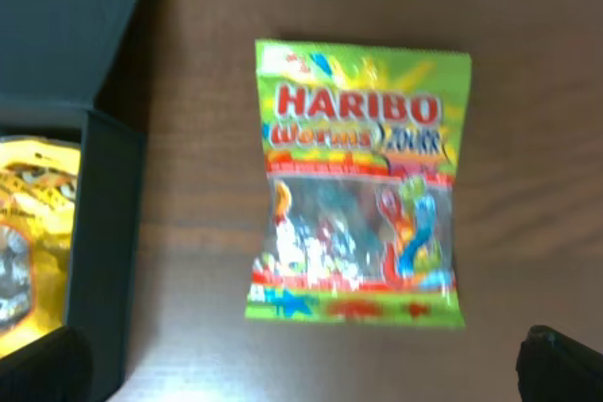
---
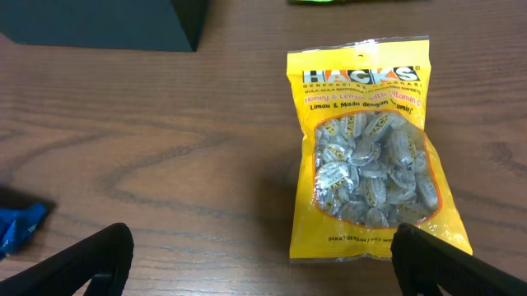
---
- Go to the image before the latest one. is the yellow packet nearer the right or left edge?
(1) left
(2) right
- 1
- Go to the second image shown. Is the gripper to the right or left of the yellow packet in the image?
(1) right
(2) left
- 2
